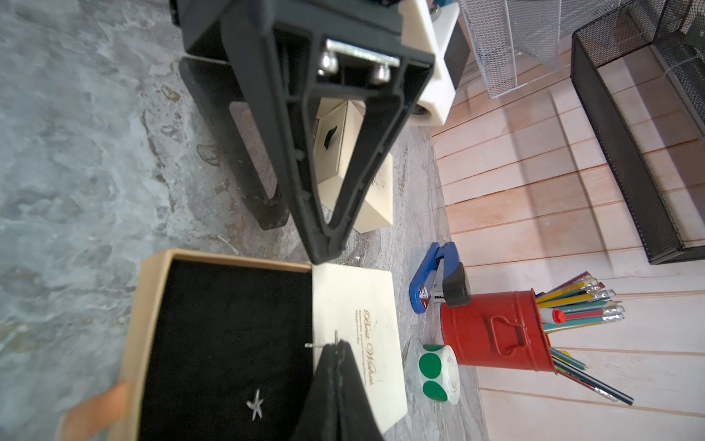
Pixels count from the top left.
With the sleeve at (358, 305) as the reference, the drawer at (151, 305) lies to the left in the picture.
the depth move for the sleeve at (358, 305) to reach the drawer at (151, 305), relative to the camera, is closer
